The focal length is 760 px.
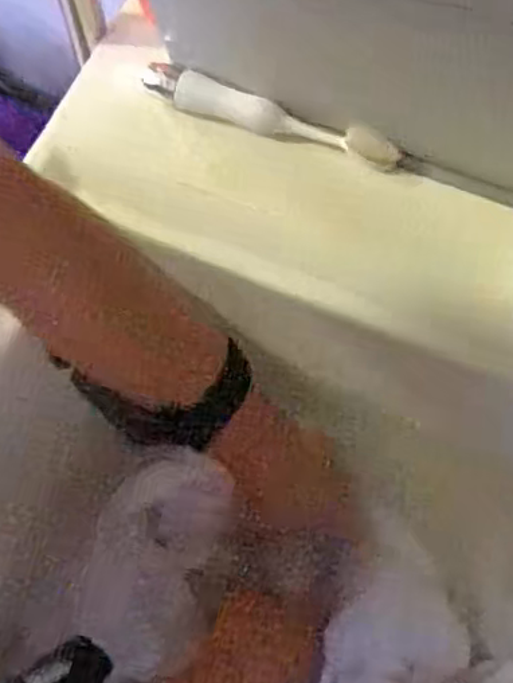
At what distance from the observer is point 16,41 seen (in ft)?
3.133

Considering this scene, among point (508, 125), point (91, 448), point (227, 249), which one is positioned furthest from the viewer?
point (91, 448)

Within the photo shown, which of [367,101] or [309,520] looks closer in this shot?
[367,101]

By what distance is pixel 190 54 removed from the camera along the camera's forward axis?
1.584 feet

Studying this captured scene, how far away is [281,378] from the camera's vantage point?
21.72 inches

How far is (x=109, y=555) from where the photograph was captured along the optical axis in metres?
0.538

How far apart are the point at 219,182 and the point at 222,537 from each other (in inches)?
9.55

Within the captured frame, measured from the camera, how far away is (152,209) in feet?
1.621

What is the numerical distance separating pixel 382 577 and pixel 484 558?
70 mm

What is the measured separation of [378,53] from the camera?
39.5cm

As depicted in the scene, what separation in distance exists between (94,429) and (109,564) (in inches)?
3.45

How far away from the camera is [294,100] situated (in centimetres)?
47.0

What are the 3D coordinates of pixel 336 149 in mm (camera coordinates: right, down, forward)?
(51, -124, 478)

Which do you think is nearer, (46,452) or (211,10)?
(211,10)

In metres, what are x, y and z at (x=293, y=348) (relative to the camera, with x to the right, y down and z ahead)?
(0.027, 0.004, 0.541)

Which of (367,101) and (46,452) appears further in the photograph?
(46,452)

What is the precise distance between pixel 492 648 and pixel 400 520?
3.81 inches

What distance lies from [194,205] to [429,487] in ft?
0.833

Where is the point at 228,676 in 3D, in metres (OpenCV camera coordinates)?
(-0.015, 0.209, 0.515)

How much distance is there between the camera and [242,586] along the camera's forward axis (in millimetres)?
538

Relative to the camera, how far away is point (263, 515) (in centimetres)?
54.9

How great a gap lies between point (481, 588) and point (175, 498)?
0.710 ft

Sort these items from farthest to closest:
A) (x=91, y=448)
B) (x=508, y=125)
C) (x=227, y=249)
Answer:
(x=91, y=448)
(x=227, y=249)
(x=508, y=125)
